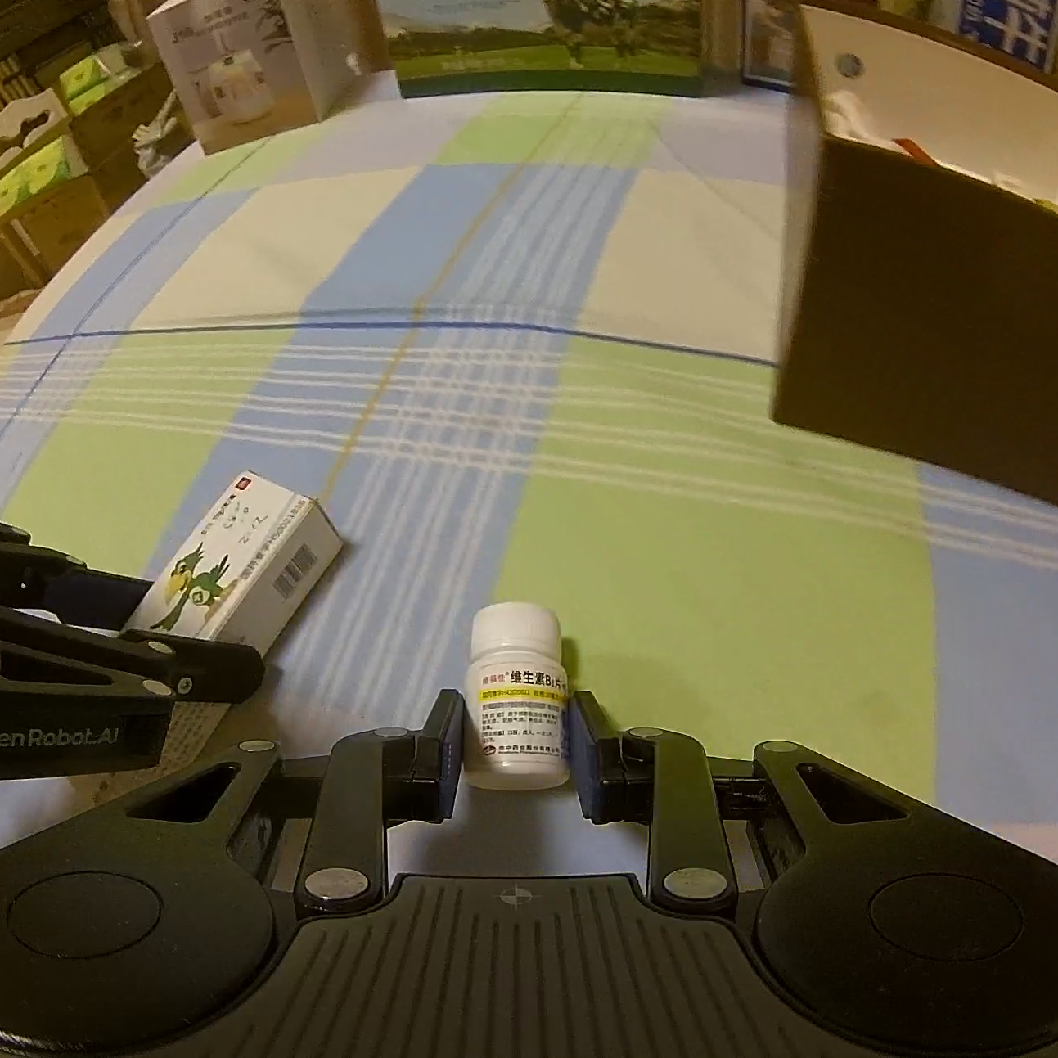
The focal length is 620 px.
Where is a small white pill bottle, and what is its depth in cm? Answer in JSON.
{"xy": [516, 698], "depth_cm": 13.5}
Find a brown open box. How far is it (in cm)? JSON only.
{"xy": [958, 346], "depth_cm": 14.7}
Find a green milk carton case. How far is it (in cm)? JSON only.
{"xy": [549, 34], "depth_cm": 36.2}
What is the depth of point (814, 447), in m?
0.21
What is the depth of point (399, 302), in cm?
28.0
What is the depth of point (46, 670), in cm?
9.6
